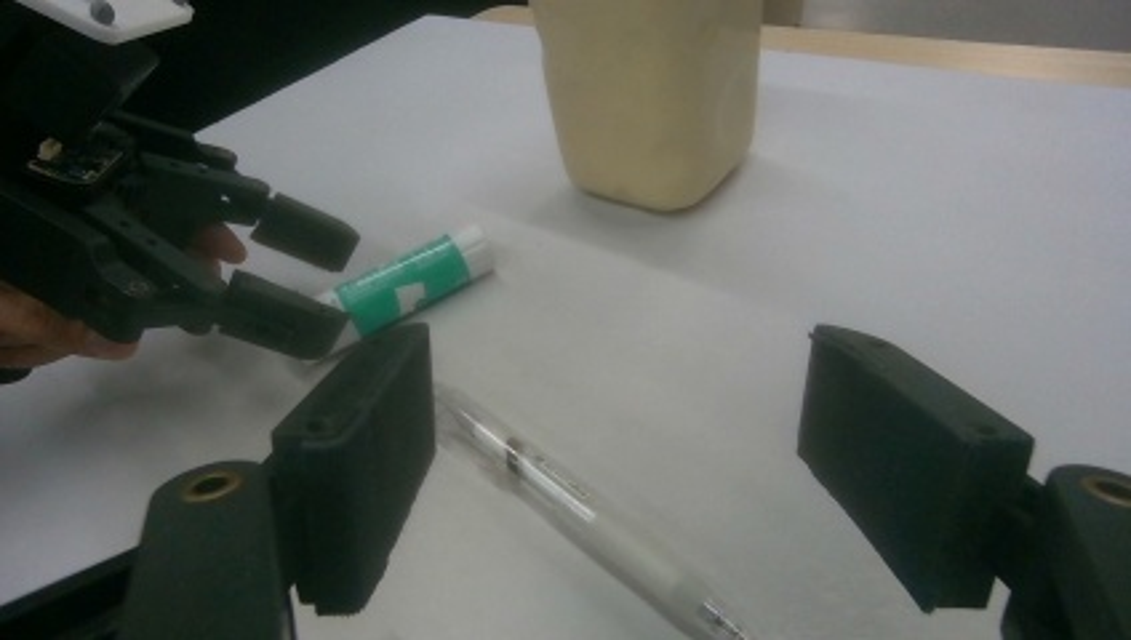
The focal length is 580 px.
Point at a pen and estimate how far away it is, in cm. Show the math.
Pixel: (614, 540)
Edge pixels: (572, 536), (603, 499)
Apparent size = sqrt((603 - 572)**2 + (536 - 499)**2) = 48 px
Real size ~ 1.5 cm
Depth = focal length * real size / apparent size = 580 * 1.5 / 48 = 18.1 cm
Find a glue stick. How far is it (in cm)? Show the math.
Pixel: (398, 286)
Edge pixels: (392, 262), (416, 309)
Apparent size = sqrt((416 - 392)**2 + (309 - 262)**2) = 53 px
Real size ~ 2.4 cm
Depth = focal length * real size / apparent size = 580 * 2.4 / 53 = 26.3 cm
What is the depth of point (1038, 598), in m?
0.06
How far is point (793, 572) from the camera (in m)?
0.16
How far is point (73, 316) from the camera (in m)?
0.19
